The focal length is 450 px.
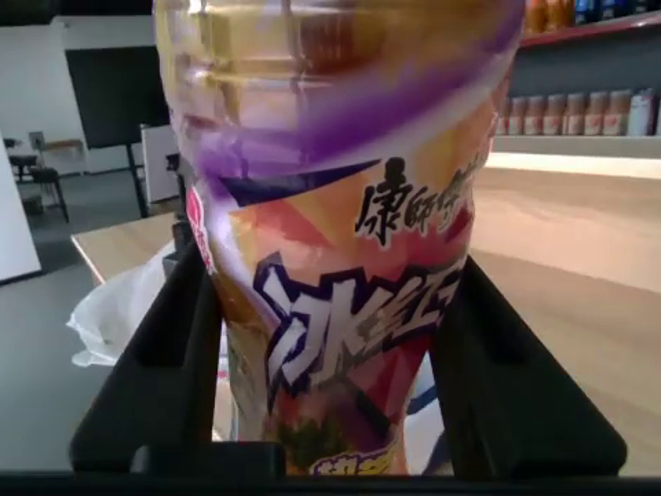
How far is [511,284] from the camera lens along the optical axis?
2.018ft

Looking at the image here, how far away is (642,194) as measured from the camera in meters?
0.539

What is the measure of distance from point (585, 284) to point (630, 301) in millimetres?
57

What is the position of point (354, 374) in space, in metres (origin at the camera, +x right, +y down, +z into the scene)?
(0.005, 0.026, 0.093)

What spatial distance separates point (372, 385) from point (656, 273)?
58.5 cm

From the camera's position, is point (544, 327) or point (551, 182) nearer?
point (544, 327)

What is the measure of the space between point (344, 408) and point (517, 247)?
0.651m

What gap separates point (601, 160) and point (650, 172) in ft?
0.139

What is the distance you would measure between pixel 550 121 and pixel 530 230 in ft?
5.671

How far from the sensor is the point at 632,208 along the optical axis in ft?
1.810

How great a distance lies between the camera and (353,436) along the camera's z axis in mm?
104

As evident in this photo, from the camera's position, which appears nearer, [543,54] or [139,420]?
[139,420]

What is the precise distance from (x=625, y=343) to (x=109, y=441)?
517 millimetres

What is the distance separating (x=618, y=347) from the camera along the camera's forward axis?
1.515ft

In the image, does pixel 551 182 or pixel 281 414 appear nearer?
pixel 281 414

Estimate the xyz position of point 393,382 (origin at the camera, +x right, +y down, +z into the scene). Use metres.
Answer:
(0.013, 0.029, 0.100)

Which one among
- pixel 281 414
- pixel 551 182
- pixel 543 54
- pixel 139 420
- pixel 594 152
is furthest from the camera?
pixel 543 54

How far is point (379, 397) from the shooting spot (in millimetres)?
100

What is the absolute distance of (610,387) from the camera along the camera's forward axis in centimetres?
40.5

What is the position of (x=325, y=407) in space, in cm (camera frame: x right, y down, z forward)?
(-0.1, 3.4, 9.7)

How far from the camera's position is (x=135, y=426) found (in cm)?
6.6

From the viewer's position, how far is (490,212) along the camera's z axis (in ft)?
2.317

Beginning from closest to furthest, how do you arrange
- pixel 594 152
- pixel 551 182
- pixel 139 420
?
pixel 139 420 < pixel 594 152 < pixel 551 182
